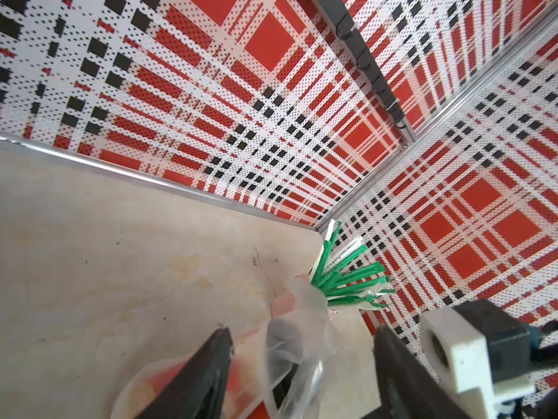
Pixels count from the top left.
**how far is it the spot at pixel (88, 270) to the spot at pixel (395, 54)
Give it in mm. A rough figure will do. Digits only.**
683

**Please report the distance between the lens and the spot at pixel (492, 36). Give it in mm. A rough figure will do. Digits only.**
562

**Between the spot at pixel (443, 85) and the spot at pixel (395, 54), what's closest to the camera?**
spot at pixel (395, 54)

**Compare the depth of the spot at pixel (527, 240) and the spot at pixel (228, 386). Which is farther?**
spot at pixel (527, 240)

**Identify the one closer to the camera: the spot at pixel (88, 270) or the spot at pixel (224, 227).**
spot at pixel (88, 270)

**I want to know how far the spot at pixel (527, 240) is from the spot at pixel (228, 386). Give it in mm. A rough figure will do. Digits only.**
727

